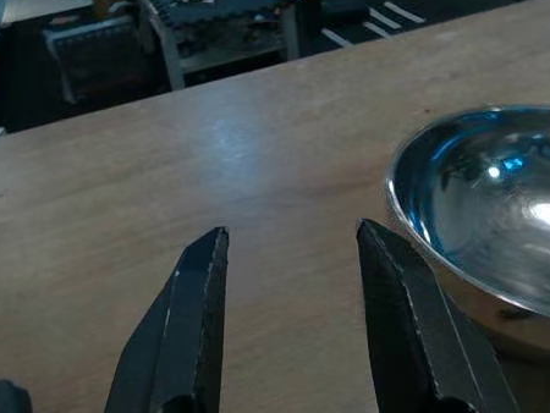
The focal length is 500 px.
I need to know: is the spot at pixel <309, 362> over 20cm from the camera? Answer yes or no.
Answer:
yes
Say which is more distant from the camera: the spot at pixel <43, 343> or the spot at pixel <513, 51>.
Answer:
The spot at pixel <513, 51> is the farther one.
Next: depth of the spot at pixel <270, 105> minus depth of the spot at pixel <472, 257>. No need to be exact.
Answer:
19cm more distance.
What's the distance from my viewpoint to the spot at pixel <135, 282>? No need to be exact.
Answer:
Depth: 30cm.
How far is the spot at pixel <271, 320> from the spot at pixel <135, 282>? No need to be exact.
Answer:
roughly 9cm
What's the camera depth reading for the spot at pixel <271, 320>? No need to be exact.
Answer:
It's about 26cm away.
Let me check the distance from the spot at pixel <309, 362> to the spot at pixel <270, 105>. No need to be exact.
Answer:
Just about 27cm.
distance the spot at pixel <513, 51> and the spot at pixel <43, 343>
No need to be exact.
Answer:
Close to 47cm.
